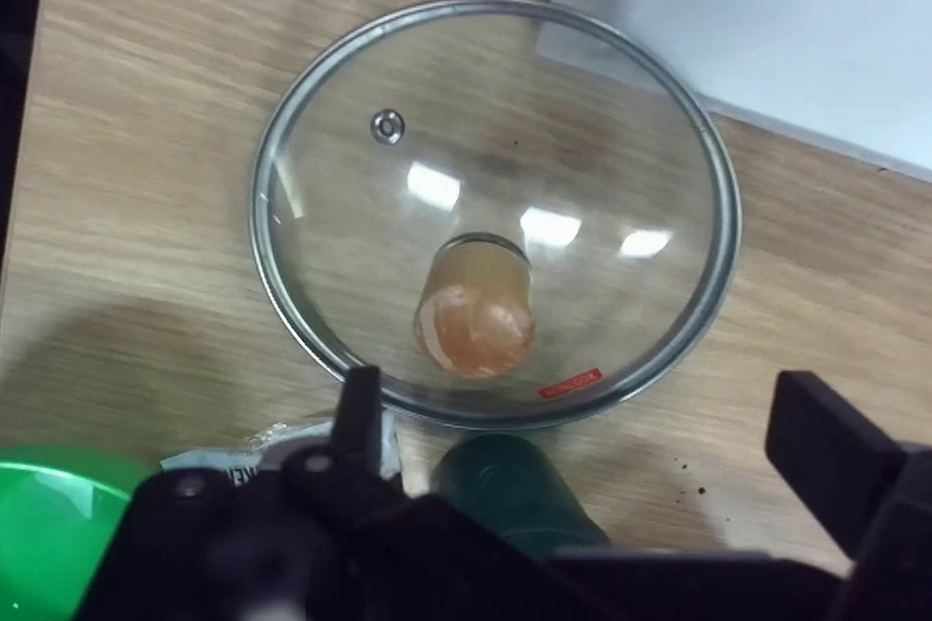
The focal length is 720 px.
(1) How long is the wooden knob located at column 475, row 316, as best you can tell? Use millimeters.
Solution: About 50 millimeters, I think.
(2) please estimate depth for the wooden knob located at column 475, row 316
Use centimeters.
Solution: Maybe 22.0 centimeters.
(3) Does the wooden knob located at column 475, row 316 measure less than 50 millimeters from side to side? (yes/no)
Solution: Yes.
